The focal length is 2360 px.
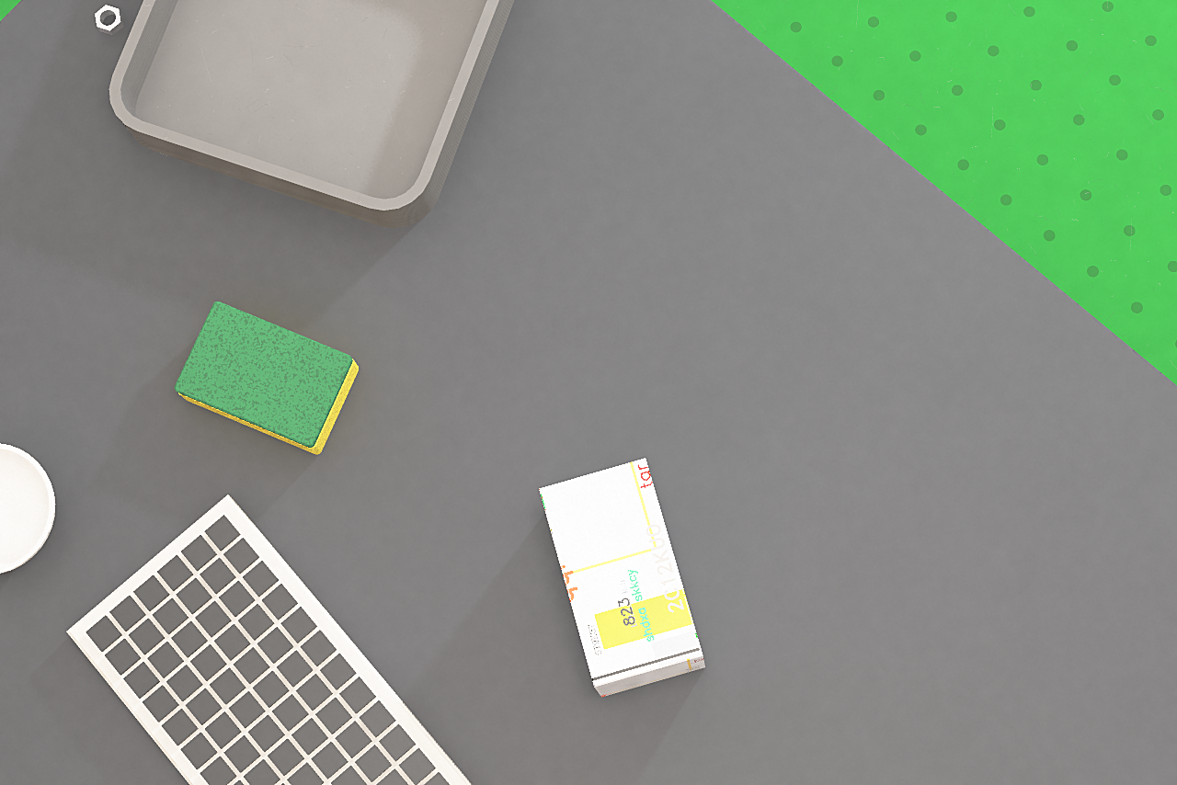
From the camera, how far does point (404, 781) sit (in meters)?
1.425

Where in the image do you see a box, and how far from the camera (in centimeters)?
(622, 578), 138.9 centimeters

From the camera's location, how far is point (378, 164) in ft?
5.000

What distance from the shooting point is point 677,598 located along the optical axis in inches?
54.51

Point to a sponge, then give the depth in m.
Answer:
[267, 377], 1.472 m

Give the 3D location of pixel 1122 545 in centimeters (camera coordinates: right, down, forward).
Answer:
(32.6, 9.3, 144.2)

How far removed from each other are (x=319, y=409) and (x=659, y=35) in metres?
0.329

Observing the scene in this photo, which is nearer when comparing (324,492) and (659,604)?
(659,604)

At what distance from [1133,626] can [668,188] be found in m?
0.397

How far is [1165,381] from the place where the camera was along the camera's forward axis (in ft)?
4.797

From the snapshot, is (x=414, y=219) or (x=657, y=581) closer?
(x=657, y=581)

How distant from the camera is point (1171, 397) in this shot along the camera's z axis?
1460 millimetres

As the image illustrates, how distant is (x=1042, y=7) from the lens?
8.097 feet

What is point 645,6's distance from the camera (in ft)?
5.045

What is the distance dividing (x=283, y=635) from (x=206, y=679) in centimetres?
5.4

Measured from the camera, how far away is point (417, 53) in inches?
60.57

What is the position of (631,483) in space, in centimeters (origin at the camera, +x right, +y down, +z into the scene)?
(2.5, 5.4, 140.1)

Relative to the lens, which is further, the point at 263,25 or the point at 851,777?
the point at 263,25

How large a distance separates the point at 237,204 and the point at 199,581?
0.812ft
